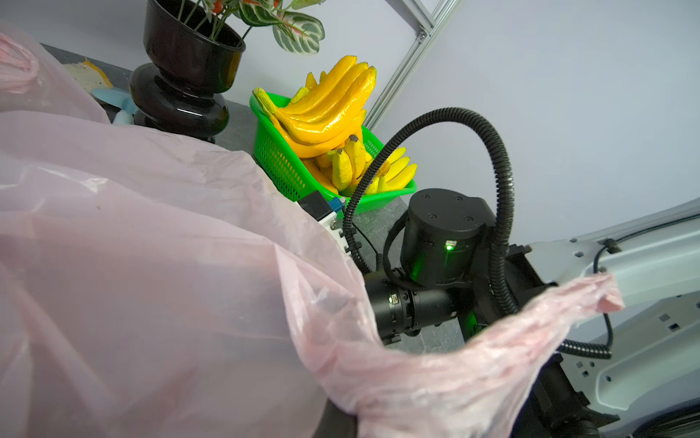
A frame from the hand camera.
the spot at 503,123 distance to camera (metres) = 0.664
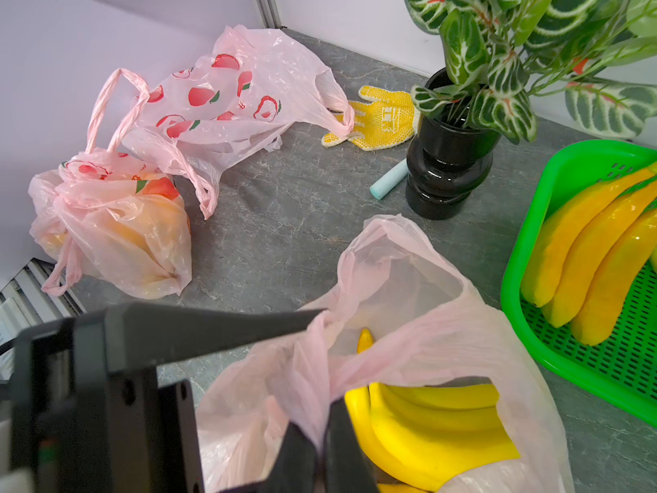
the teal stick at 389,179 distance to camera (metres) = 0.448
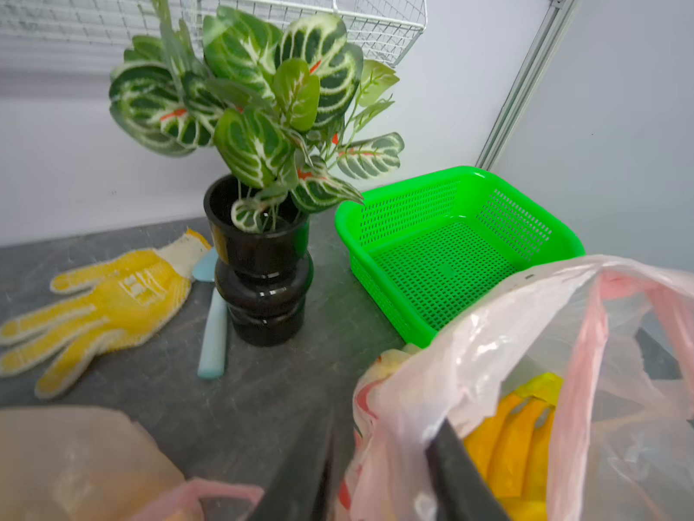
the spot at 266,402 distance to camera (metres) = 0.334
